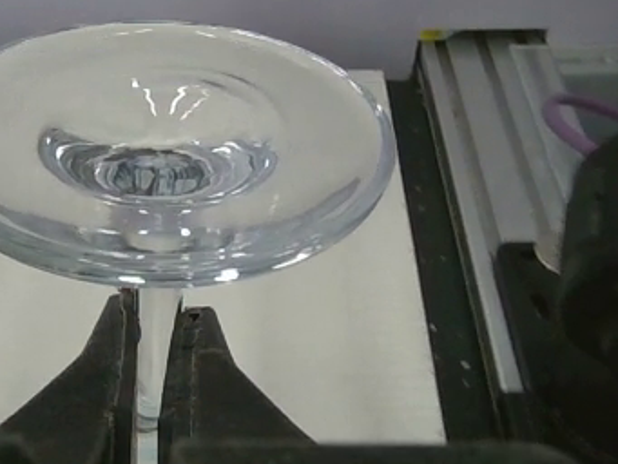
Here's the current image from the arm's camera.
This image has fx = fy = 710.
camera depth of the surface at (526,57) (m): 0.53
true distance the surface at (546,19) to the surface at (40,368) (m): 0.42
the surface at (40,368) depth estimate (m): 0.34
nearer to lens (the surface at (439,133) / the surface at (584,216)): surface at (584,216)
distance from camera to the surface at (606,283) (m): 0.24
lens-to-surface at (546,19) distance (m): 0.54
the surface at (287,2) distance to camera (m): 0.51
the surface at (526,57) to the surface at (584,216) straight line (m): 0.30
